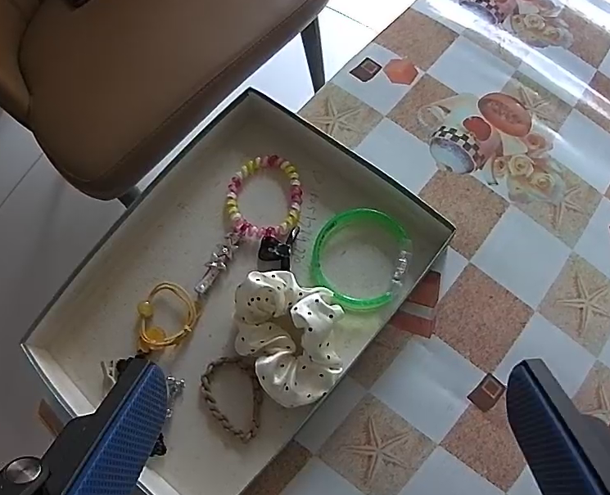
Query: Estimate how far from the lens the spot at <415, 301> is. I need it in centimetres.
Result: I'd estimate 37.7 centimetres.
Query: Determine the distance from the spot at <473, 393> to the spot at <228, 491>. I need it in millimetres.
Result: It's about 197 millimetres.
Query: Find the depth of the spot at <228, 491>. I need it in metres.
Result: I'd estimate 0.341 metres.
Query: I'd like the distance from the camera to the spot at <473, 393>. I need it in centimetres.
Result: About 35.1 centimetres.
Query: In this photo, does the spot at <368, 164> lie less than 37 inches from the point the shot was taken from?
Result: Yep.
